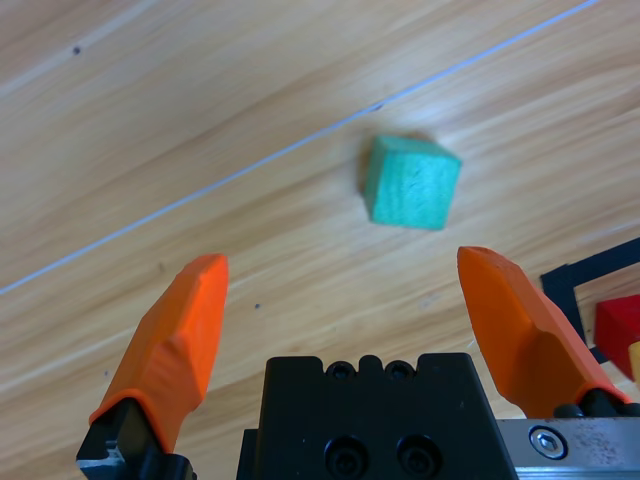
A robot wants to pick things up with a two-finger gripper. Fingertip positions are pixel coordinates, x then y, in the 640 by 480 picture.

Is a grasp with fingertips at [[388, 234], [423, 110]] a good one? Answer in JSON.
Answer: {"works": true}

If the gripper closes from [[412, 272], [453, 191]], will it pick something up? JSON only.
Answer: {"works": false, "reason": "slips"}

